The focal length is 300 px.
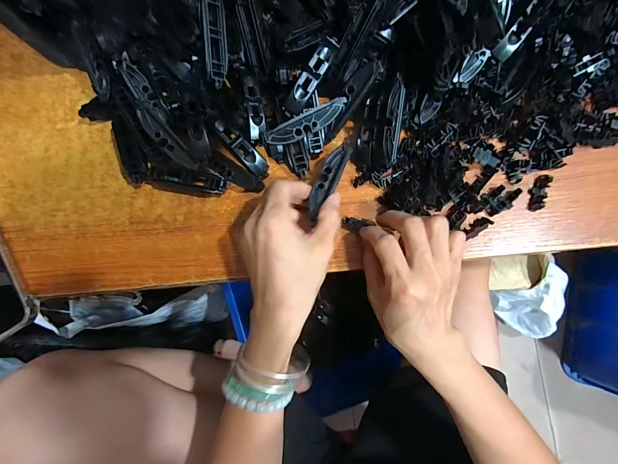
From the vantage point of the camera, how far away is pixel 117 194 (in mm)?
312

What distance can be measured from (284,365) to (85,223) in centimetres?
25.0

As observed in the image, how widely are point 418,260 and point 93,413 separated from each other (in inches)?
11.96

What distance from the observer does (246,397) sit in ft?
0.757

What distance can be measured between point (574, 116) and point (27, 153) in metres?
0.545

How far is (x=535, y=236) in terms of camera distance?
28.0cm

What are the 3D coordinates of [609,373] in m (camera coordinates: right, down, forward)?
(0.746, 0.350, 0.752)

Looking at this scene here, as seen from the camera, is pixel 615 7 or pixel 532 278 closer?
pixel 615 7

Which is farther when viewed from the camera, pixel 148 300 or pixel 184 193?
pixel 148 300

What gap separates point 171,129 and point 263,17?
0.435 ft

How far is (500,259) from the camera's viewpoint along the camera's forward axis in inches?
25.92

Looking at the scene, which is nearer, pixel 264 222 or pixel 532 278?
pixel 264 222

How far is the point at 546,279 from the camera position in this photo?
0.734 m

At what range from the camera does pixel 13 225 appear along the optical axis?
1.025 feet

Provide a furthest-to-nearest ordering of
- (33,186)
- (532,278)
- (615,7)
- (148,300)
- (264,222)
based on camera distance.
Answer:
(148,300), (532,278), (33,186), (615,7), (264,222)

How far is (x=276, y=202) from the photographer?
0.230 metres

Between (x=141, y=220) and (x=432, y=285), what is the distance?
27.6cm

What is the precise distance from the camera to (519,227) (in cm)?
28.2

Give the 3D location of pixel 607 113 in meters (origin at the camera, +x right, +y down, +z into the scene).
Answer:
(0.276, -0.109, 0.282)

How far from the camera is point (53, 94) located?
33.3 cm

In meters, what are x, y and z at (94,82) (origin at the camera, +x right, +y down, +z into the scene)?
(-0.204, -0.143, 0.291)

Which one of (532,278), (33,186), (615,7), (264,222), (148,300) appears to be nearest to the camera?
(264,222)
